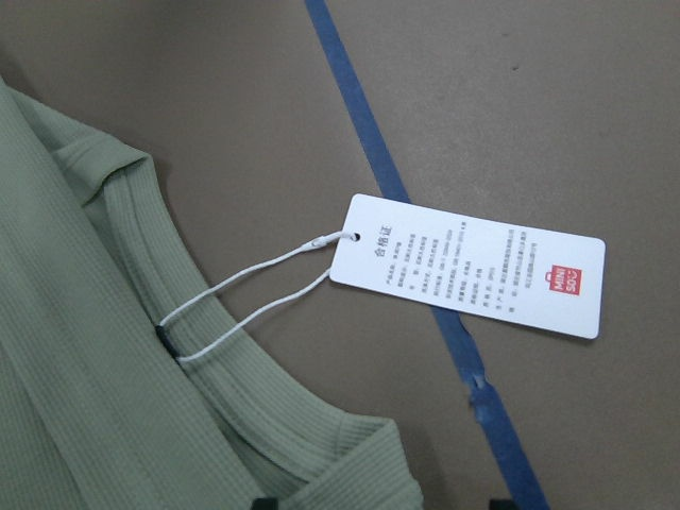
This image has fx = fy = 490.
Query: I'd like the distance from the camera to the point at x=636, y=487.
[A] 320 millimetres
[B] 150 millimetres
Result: [B]
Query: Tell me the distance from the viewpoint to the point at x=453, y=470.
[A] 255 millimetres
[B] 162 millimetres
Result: [B]
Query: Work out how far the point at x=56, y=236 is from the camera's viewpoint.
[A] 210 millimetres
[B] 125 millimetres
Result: [A]
